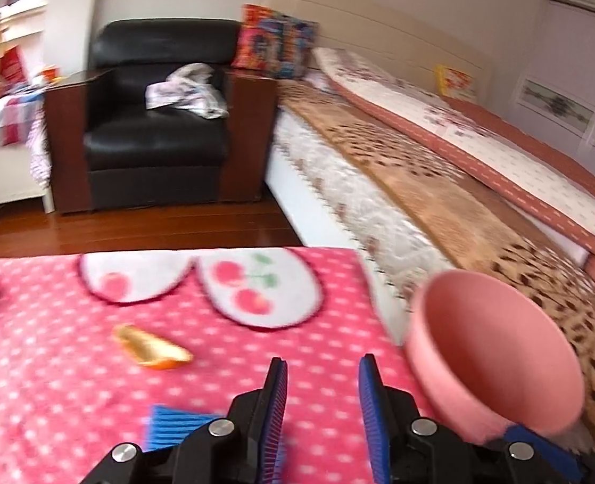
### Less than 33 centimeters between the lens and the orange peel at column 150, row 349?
yes

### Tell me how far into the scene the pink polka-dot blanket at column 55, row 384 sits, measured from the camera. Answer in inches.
7.2

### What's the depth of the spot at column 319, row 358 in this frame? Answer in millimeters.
260

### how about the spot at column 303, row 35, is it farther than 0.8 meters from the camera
yes

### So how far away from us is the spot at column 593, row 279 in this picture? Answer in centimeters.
45.4

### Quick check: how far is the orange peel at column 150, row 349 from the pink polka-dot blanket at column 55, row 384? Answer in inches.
3.5

